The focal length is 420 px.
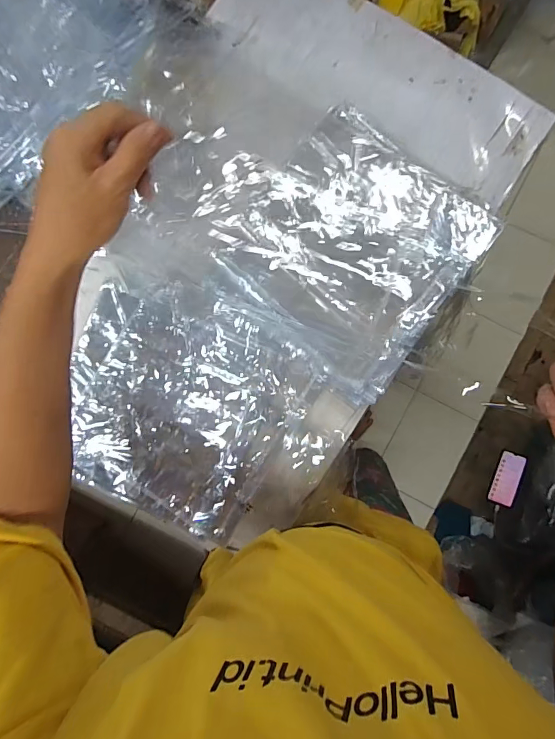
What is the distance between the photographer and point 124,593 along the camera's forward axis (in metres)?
1.373

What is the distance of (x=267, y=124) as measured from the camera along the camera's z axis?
534 millimetres

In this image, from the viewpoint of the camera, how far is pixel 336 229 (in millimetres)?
516

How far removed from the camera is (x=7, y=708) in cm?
22.3

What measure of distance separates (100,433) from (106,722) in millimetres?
343

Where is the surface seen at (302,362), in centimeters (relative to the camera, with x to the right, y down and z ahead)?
(2.9, -0.8, 49.9)

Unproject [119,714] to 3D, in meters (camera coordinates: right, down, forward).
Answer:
(-0.088, 0.192, 0.233)

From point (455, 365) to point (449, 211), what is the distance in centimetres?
83.6

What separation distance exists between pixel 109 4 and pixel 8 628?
658mm

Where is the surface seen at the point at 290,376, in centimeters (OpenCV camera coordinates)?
(1.6, 0.8, 50.4)

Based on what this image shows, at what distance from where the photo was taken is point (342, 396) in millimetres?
510

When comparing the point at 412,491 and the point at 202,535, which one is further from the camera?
the point at 412,491

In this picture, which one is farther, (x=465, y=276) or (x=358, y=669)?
(x=465, y=276)

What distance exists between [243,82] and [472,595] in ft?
4.566

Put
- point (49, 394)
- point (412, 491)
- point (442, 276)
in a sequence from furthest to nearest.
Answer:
1. point (412, 491)
2. point (442, 276)
3. point (49, 394)

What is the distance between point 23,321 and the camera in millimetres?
297

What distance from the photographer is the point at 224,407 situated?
1.729ft

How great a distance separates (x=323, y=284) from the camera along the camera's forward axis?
20.18 inches

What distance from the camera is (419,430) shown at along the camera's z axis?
130.5cm

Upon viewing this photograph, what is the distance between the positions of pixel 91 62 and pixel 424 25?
1.164 m

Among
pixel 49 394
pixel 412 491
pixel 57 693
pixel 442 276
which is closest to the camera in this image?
pixel 57 693

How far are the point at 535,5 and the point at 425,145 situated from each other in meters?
1.456
